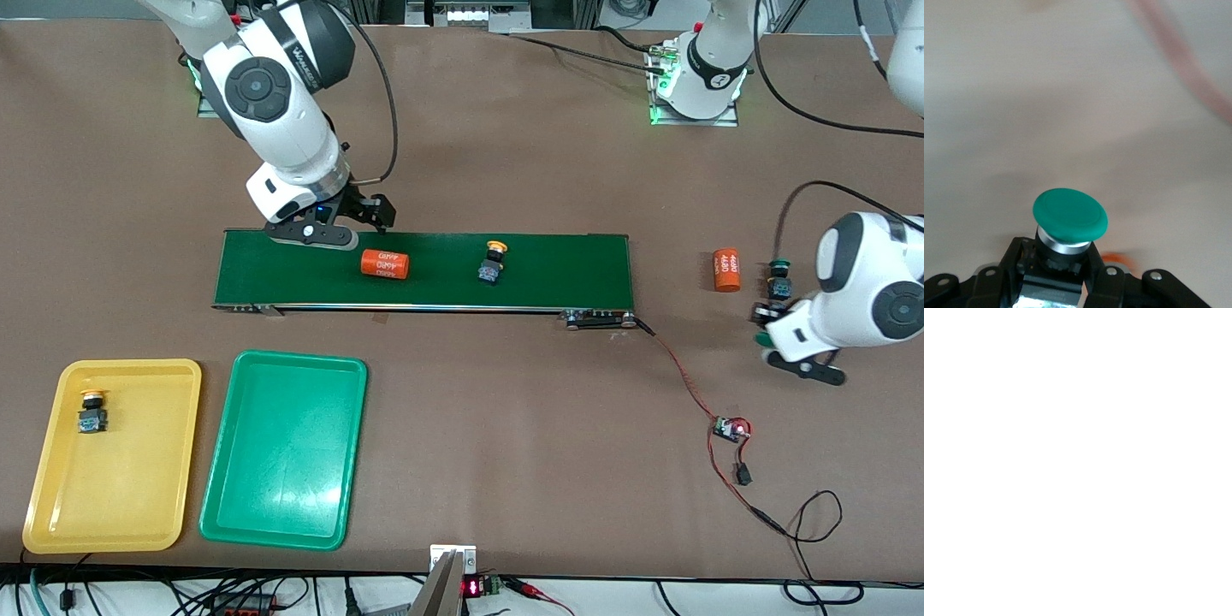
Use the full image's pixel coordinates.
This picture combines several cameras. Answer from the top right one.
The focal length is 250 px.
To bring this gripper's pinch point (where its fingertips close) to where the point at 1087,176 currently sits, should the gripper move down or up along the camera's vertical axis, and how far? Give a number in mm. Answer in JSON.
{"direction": "up", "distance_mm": 44}

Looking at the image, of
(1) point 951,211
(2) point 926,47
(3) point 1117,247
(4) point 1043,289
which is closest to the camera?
(4) point 1043,289

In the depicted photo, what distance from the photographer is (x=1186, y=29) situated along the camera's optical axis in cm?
18.6

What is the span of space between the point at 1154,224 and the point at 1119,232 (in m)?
0.035

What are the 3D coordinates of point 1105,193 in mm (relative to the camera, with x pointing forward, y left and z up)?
(231, -25, -37)

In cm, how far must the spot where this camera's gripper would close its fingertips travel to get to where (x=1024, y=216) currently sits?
7.9

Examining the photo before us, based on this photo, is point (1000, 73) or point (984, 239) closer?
point (1000, 73)

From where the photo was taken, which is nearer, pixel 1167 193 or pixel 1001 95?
pixel 1001 95

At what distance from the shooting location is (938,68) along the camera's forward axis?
0.599 ft

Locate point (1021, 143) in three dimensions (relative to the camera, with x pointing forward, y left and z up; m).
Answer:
(0.208, 0.047, 0.009)

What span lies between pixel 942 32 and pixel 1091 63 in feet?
0.360

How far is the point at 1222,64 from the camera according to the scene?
0.644ft

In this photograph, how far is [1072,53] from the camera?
7.32 inches

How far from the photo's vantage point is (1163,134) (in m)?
0.214

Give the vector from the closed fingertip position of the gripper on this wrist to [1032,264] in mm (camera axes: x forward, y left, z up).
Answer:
(-39, 7, 8)

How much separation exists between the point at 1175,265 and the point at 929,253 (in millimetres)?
255

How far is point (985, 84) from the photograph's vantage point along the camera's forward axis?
0.189 meters

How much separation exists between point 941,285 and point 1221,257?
0.274 meters

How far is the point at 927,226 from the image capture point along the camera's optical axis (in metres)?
0.230

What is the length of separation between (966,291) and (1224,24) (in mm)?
235

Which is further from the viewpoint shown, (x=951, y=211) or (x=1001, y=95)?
(x=951, y=211)

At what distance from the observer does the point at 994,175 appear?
216 millimetres

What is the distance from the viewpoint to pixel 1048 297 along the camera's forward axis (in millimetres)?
120

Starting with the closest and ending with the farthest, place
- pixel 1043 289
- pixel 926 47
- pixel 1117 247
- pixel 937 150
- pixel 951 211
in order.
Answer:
pixel 1043 289, pixel 926 47, pixel 937 150, pixel 951 211, pixel 1117 247

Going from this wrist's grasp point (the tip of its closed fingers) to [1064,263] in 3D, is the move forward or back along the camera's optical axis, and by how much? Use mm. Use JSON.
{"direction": "back", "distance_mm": 43}

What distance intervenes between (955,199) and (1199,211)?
231 mm

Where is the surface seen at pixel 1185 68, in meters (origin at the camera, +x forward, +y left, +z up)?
(0.196, -0.083, 0.066)
